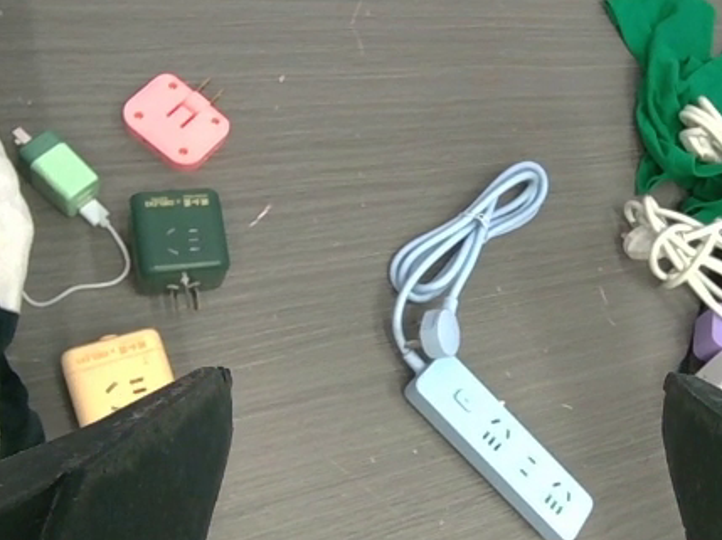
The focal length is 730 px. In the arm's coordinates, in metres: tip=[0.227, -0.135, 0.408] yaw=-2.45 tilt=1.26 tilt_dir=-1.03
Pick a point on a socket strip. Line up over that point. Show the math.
Socket strip: pixel (445, 394)
Spot straight below the gripper: (206, 504)
Error right in the image ≈ 0.159 m
Error up in the image ≈ 0.082 m
Image right, in the arm's axes = (cos(yaw), sin(yaw)) = (cos(-2.45), sin(-2.45)) = (-0.770, -0.638)
Image up, in the arm's axes = (-sin(yaw), cos(yaw)) = (0.638, -0.770)
Move = error right × image right + error up × image up = 0.159 × (-0.770, -0.638) + 0.082 × (0.638, -0.770) = (-0.070, -0.165) m
Goal = tip + move = (0.227, -0.135) + (-0.070, -0.165) = (0.157, -0.300) m
Distance to move = √((-0.070)² + (-0.165)²) = 0.179 m
Lined up already (within 0.02 m)? 0.179 ≥ 0.02, so no
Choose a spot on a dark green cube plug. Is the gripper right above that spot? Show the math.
Dark green cube plug: pixel (177, 219)
Spot straight below the gripper: (206, 504)
Error right in the image ≈ -0.045 m
Error up in the image ≈ 0.174 m
Image right, in the arm's axes = (cos(yaw), sin(yaw)) = (cos(-2.45), sin(-2.45)) = (-0.770, -0.638)
Image up, in the arm's axes = (-sin(yaw), cos(yaw)) = (0.638, -0.770)
Move = error right × image right + error up × image up = -0.045 × (-0.770, -0.638) + 0.174 × (0.638, -0.770) = (0.146, -0.105) m
Goal = tip + move = (0.227, -0.135) + (0.146, -0.105) = (0.373, -0.240) m
Distance to move = √(0.146² + (-0.105)²) = 0.180 m
Lined up (within 0.02 m)? 0.180 ≥ 0.02, so no
